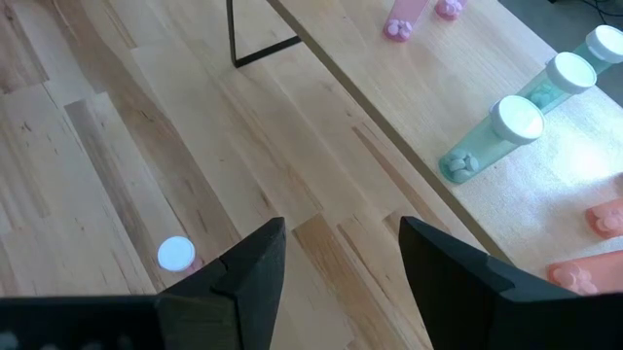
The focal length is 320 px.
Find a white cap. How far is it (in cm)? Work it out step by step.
Location: (516, 113)
Edge pixels: (492, 107), (541, 132)
Size in the image = √((541 − 492)² + (132 − 107)²) = 55 px
True size ≈ 2.7 cm
Distance from the camera = focal length × true size / size in the image = 320 × 2.7 / 55 = 15.7 cm
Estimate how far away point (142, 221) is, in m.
0.302
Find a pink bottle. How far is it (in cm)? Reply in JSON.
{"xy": [394, 32], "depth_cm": 25.3}
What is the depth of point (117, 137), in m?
0.332
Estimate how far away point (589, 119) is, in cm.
25.4
